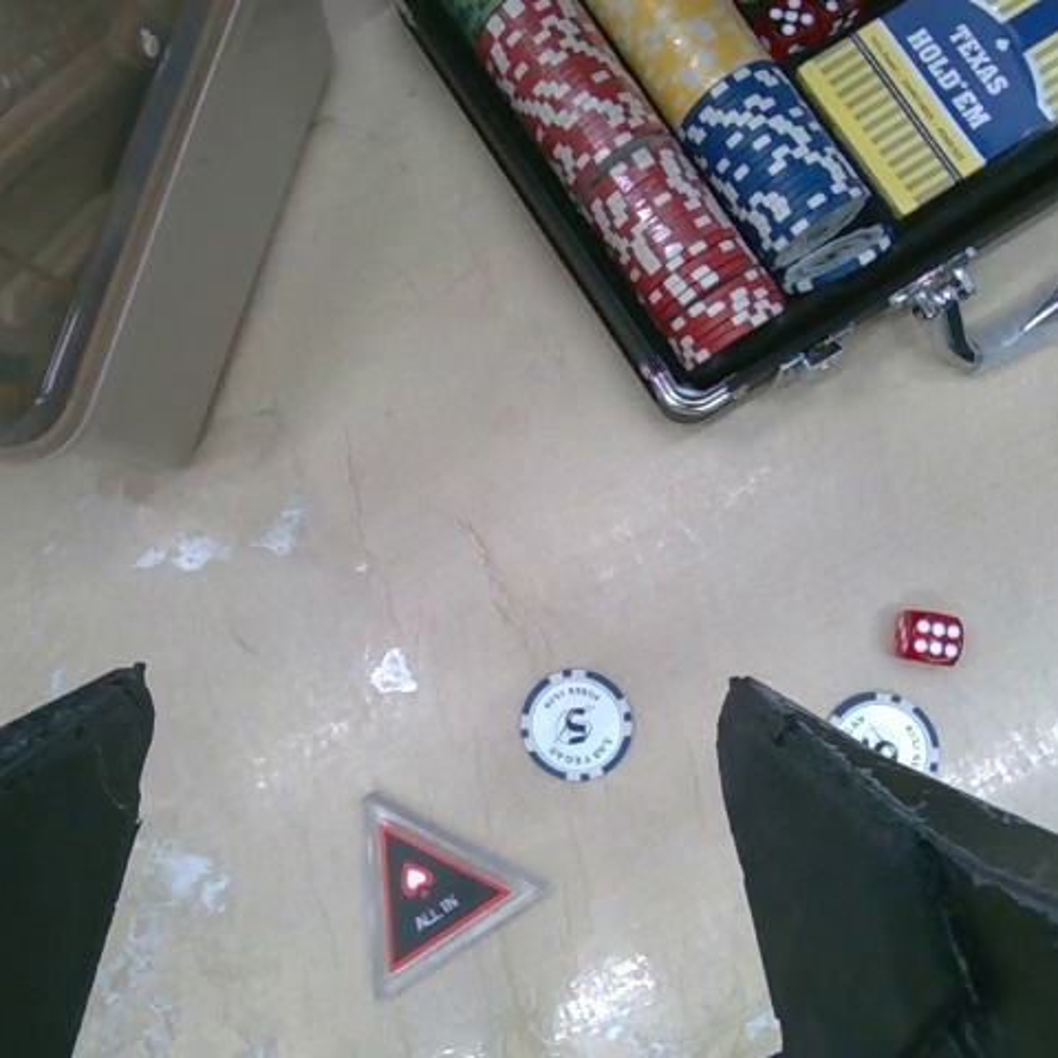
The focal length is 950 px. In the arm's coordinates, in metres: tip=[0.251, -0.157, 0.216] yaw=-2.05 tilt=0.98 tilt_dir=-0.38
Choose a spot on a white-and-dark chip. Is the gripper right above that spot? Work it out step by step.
White-and-dark chip: pixel (578, 717)
Spot straight below the gripper: (536, 676)
Gap right in the picture ≈ 0.015 m
Gap up in the picture ≈ -0.015 m
Picture right, in the arm's axes = (cos(yaw), sin(yaw)) = (cos(-2.05), sin(-2.05)) = (-0.461, -0.887)
Picture up, in the arm's axes = (-sin(yaw), cos(yaw)) = (0.887, -0.461)
Move = gap right · picture right + gap up · picture up = 0.015 · (-0.461, -0.887) + (-0.015) · (0.887, -0.461) = (-0.020, -0.006) m
New position = tip + move = (0.251, -0.157) + (-0.020, -0.006) = (0.231, -0.163) m
Distance to move = √((-0.020)² + (-0.006)²) = 0.021 m
Lined up (within 0.02 m)? 0.021 ≥ 0.02, so no
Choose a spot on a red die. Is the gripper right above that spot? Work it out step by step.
Red die: pixel (929, 633)
Spot straight below the gripper: (536, 676)
Gap right in the picture ≈ 0.134 m
Gap up in the picture ≈ 0.016 m
Picture right, in the arm's axes = (cos(yaw), sin(yaw)) = (cos(-2.05), sin(-2.05)) = (-0.461, -0.887)
Picture up, in the arm's axes = (-sin(yaw), cos(yaw)) = (0.887, -0.461)
Move = gap right · picture right + gap up · picture up = 0.134 · (-0.461, -0.887) + 0.016 · (0.887, -0.461) = (-0.048, -0.126) m
New position = tip + move = (0.251, -0.157) + (-0.048, -0.126) = (0.203, -0.283) m
Distance to move = √((-0.048)² + (-0.126)²) = 0.135 m
Lined up (within 0.02 m)? 0.135 ≥ 0.02, so no
